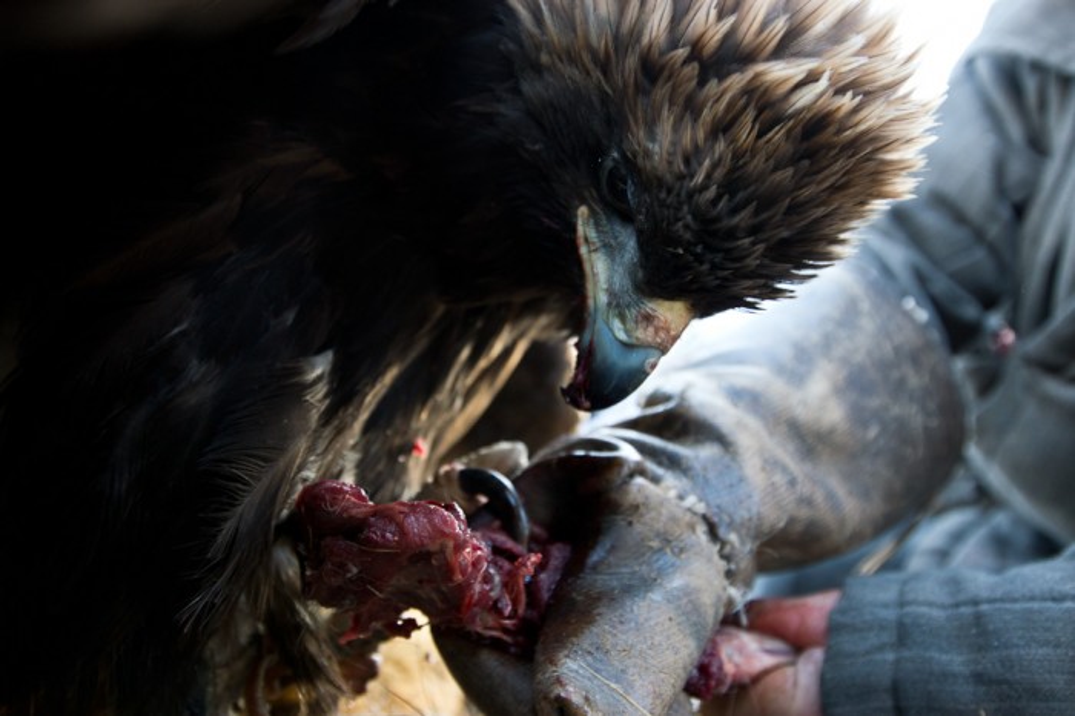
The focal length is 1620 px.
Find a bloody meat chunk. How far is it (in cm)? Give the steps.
Position in the image: (423, 567)
Opposite edges: (306, 537), (545, 598)
Size in the image = √((545 - 306)² + (598 - 537)²) = 247 px
Actual size ≈ 9.0 cm
Distance from the camera = focal length × actual size / size in the image = 1620 × 9.0 / 247 = 59.0 cm
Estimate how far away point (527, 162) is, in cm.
60.0
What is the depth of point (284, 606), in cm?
63.4
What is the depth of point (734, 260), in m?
0.573
